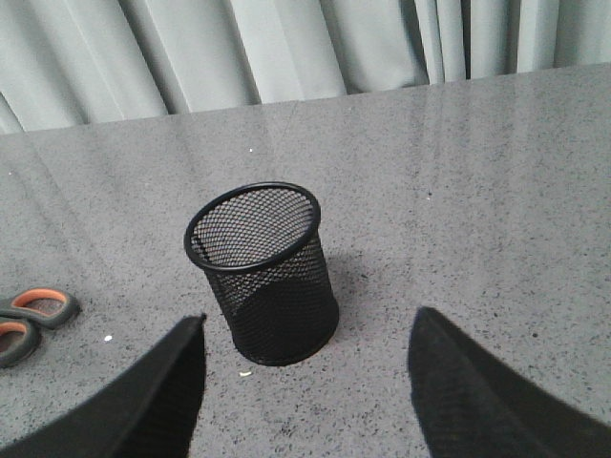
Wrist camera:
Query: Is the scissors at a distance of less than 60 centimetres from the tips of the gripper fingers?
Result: yep
